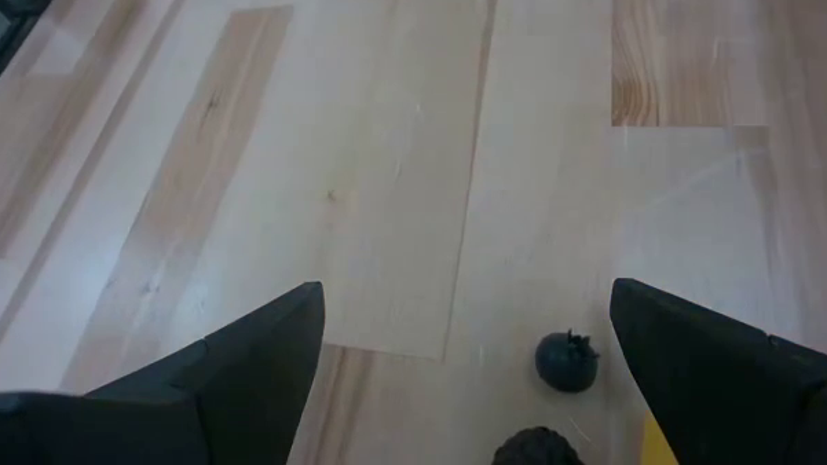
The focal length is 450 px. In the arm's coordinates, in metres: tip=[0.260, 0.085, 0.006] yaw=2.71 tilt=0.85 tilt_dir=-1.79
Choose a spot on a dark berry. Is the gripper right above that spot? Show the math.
Dark berry: pixel (566, 359)
Going straight down, the gripper lands at: (481, 320)
Error right in the picture: about 0.022 m
Error up in the picture: about -0.013 m
Picture right, in the arm's axes = (cos(yaw), sin(yaw)) = (cos(2.71), sin(2.71)) = (-0.908, 0.418)
Picture up, in the arm's axes = (-sin(yaw), cos(yaw)) = (-0.418, -0.908)
Move = error right * picture right + error up * picture up = 0.022 * (-0.908, 0.418) + (-0.013) * (-0.418, -0.908) = (-0.015, 0.021) m
New position = tip + move = (0.260, 0.085) + (-0.015, 0.021) = (0.245, 0.106) m
Length of the move = sqrt((-0.015)^2 + 0.021^2) = 0.026 m
Lined up (within 0.02 m)? 0.026 >= 0.02, so no
